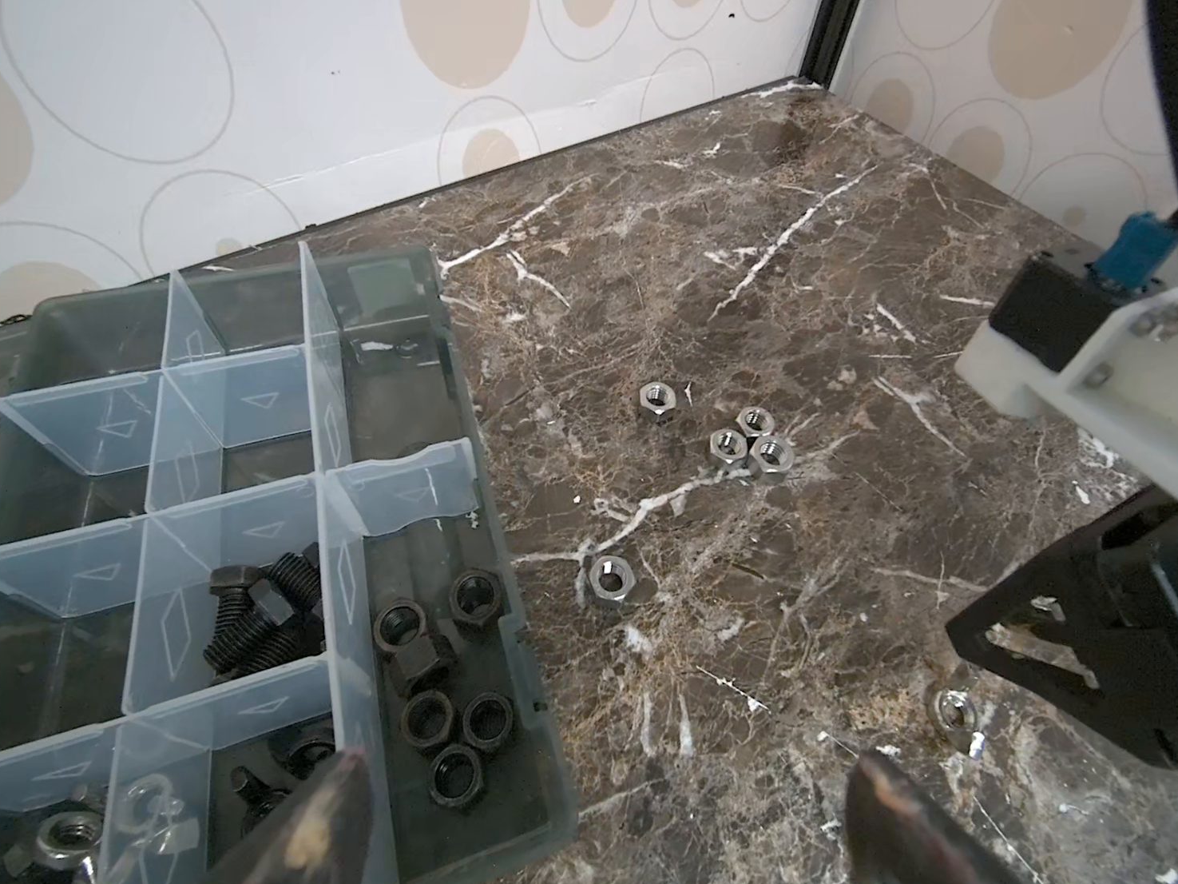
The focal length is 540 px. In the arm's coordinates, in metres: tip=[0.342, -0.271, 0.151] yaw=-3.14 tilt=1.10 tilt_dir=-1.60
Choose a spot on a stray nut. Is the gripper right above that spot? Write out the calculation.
Stray nut: pixel (953, 714)
Going straight down, the gripper lands at: (583, 841)
Error right in the picture ≈ 0.169 m
Error up in the picture ≈ 0.046 m
Picture right, in the arm's axes = (cos(yaw), sin(yaw)) = (cos(-3.14), sin(-3.14)) = (-1.000, -0.002)
Picture up, in the arm's axes = (-sin(yaw), cos(yaw)) = (0.002, -1.000)
Move = error right × picture right + error up × picture up = 0.169 × (-1.000, -0.002) + 0.046 × (0.002, -1.000) = (-0.169, -0.046) m
Target = tip + move = (0.342, -0.271) + (-0.169, -0.046) = (0.173, -0.317) m
Length of the move = √((-0.169)² + (-0.046)²) = 0.175 m
Lined up (within 0.02 m)? 0.175 ≥ 0.02, so no
